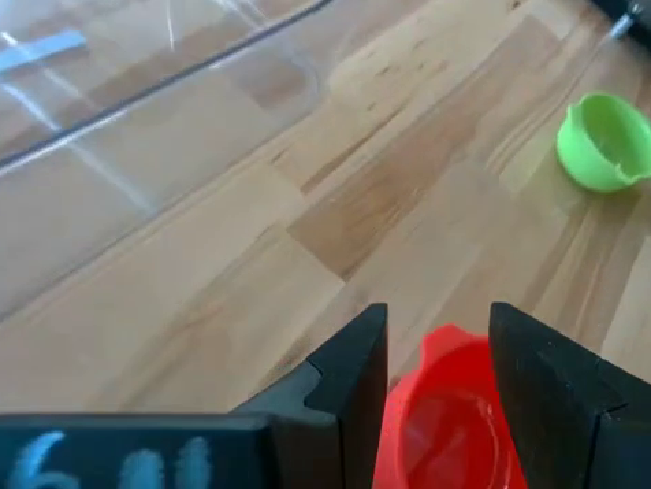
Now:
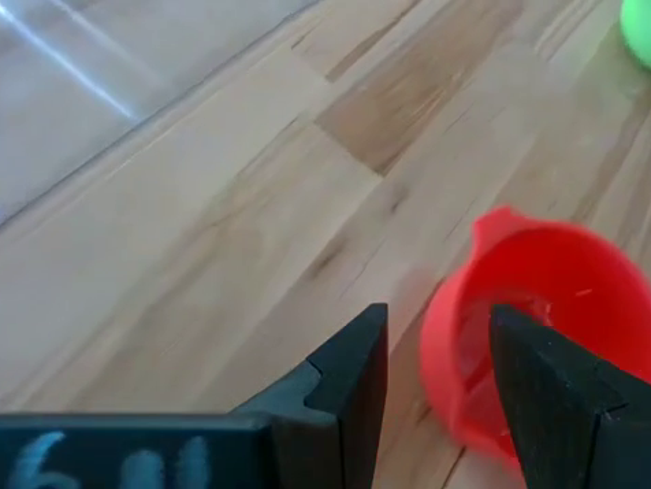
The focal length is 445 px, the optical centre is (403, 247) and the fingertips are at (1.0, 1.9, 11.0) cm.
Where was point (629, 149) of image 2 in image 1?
[564, 257]
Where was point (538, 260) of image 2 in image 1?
[478, 368]
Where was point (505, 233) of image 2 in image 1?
[448, 349]
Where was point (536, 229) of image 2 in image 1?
[476, 344]
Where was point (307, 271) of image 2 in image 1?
[273, 370]
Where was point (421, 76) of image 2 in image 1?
[384, 189]
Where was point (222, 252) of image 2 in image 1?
[197, 351]
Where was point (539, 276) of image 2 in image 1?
[479, 380]
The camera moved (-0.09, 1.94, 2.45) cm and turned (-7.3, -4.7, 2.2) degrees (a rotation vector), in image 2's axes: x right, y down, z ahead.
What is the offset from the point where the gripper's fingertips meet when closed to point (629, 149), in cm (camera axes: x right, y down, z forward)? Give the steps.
Same point in image 1: (564, 257)
Lens distortion: small
Corrected for the turn = (564, 257) rotated by (7.3, 4.7, -2.2) degrees = (607, 192)
Disparity in y = 192 - 149 = 43 px
Pixels from centre = 192 - 247 = -55 px
Depth = (focal length * move down - pixels from centre * move ahead) / disparity = (445 * 1.94 - (-55) * 2.45) / 43 = (863.3 - (-134.75)) / 43 = 998.05 / 43 = 23.2 cm
Right of the camera = (x - centre x) * depth / focal length = (629 - 403) * 23.2 / 445 = 11.8 cm
Down from the camera = (y - centre y) * depth / focal length = (149 - 247) * 23.2 / 445 = -5.1 cm
From the fingertips = (right, down, depth) - fingertips = (11.8, -5.1, 23.2) - (1.0, 1.9, 11.0) = (10.8, -7.0, 12.2) cm
Between the fingers? no
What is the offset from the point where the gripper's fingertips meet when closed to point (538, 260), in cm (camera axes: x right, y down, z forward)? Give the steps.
Same point in image 1: (478, 368)
Lens distortion: small
Corrected for the turn = (478, 368) rotated by (7.3, 4.7, -2.2) degrees = (517, 307)
Disparity in y = 307 - 260 = 47 px
Pixels from centre = 307 - 247 = 60 px
Depth = (focal length * move down - pixels from centre * move ahead) / disparity = (445 * 1.94 - 60 * 2.45) / 47 = (863.3 - 147) / 47 = 716.3 / 47 = 15.2 cm
Right of the camera = (x - centre x) * depth / focal length = (538 - 403) * 15.2 / 445 = 4.6 cm
Down from the camera = (y - centre y) * depth / focal length = (260 - 247) * 15.2 / 445 = 0.4 cm
From the fingertips = (right, down, depth) - fingertips = (4.6, 0.4, 15.2) - (1.0, 1.9, 11.0) = (3.6, -1.5, 4.2) cm
Between the fingers? no
